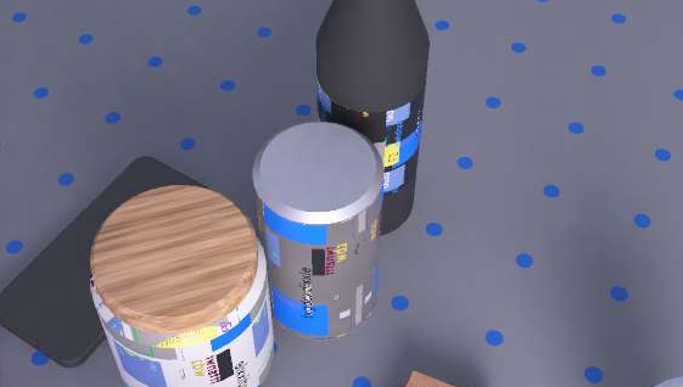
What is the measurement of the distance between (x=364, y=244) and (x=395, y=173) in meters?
0.08

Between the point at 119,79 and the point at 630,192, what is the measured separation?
355 mm

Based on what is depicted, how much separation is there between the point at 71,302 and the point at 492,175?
0.904 ft

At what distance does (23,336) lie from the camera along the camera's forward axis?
0.57m

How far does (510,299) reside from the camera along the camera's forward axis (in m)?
0.59

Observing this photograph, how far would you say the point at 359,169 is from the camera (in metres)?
0.49

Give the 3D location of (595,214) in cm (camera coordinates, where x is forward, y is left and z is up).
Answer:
(63.0, -16.0, -1.3)

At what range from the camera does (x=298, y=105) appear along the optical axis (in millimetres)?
686

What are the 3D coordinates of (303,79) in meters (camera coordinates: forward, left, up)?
(0.701, 0.027, 0.080)

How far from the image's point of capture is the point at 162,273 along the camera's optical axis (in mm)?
475

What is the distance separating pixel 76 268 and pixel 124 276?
0.13 metres

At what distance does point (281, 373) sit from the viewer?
1.843 feet

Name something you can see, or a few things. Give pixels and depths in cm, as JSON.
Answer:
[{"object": "bottle", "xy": [376, 52], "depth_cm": 50.0}, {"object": "can", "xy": [320, 226], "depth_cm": 48.1}, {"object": "jar", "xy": [184, 301], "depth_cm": 46.6}]

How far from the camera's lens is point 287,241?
497mm

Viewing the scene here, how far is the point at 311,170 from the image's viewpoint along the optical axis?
1.622 feet
